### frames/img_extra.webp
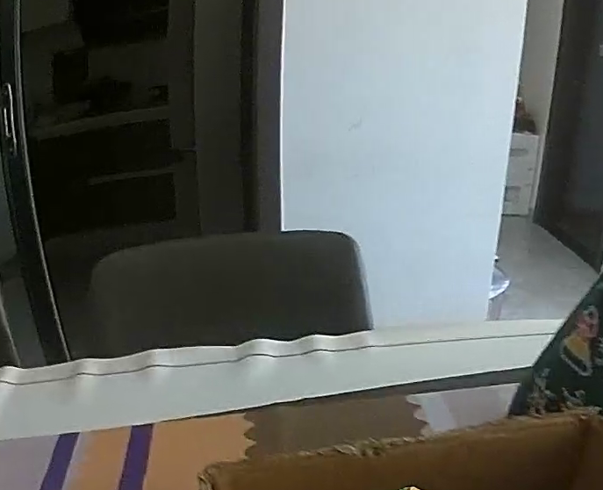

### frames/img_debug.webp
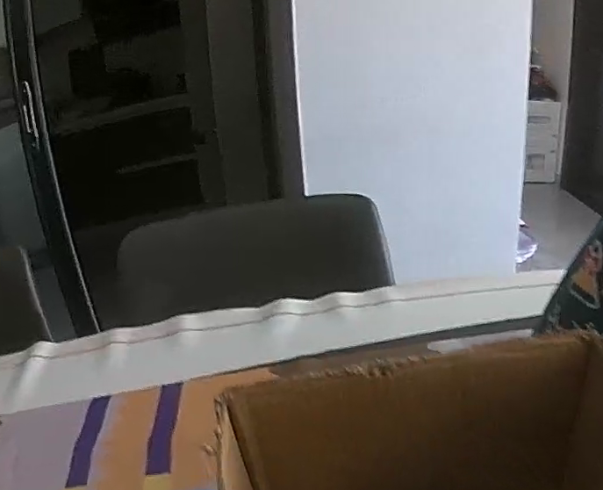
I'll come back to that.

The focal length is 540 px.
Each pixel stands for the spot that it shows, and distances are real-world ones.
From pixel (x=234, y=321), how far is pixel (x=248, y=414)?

About 0.38 meters.

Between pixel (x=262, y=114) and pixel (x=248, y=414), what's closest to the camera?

Pixel (x=248, y=414) is closer to the camera.

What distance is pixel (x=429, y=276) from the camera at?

Depth: 1.55 meters.

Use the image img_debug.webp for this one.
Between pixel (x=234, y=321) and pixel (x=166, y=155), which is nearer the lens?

That's pixel (x=234, y=321).

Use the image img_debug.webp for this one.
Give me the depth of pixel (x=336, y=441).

0.30 meters from the camera.

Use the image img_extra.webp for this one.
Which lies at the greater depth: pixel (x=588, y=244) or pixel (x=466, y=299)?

Pixel (x=588, y=244) is deeper.

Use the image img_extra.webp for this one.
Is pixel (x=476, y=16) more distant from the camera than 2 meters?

No

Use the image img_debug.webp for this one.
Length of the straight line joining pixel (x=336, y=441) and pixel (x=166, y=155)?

Best guess: 3.18 meters.

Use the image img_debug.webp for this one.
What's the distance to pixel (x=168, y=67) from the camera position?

I'd say 3.32 meters.

